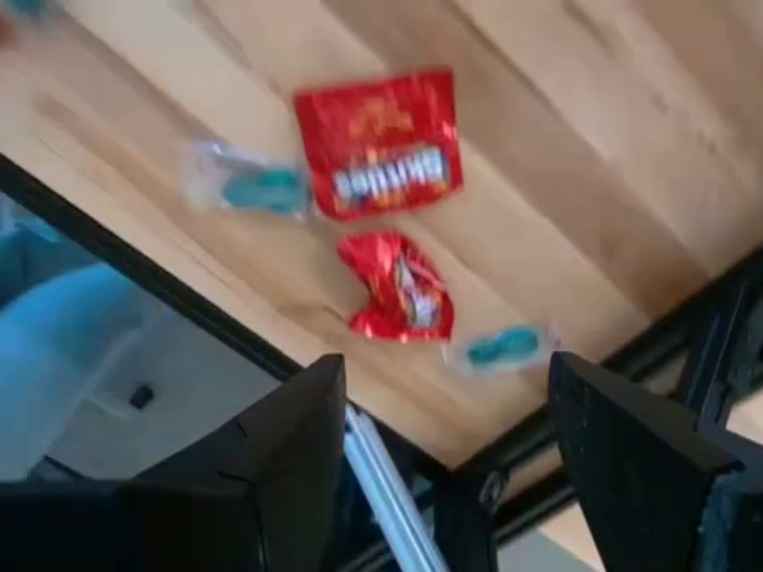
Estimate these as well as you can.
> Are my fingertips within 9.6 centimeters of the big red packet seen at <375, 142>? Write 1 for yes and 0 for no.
0
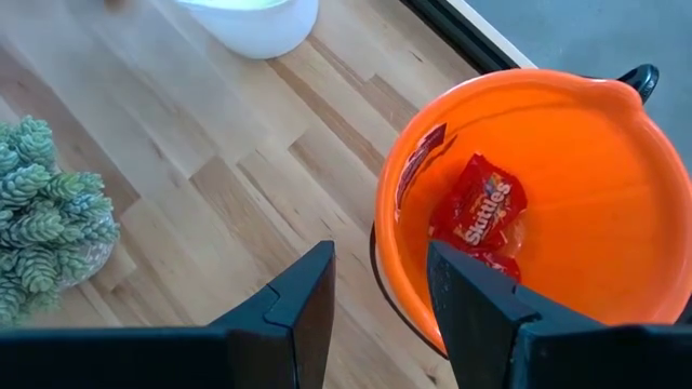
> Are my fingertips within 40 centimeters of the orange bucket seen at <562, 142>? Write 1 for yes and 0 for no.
1
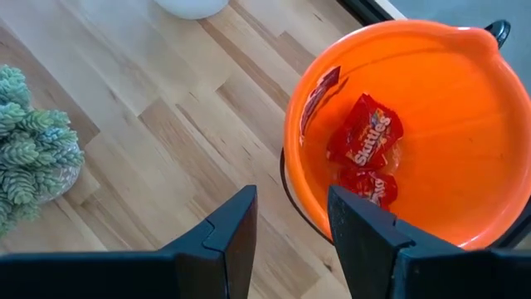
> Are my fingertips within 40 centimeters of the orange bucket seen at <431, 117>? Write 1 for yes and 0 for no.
1
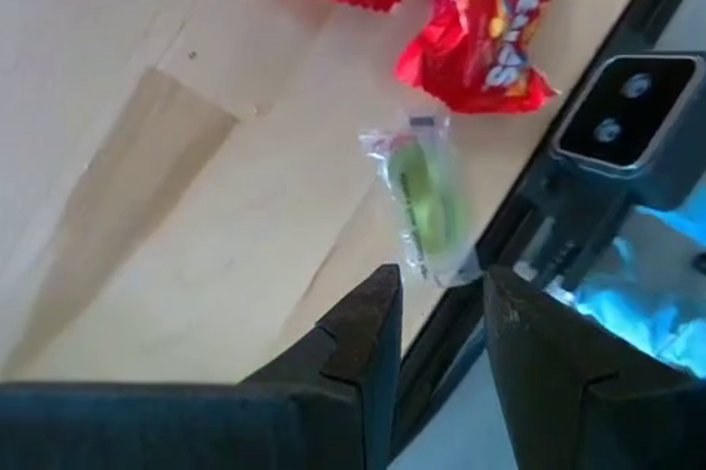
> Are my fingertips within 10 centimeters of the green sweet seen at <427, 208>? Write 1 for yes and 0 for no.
1
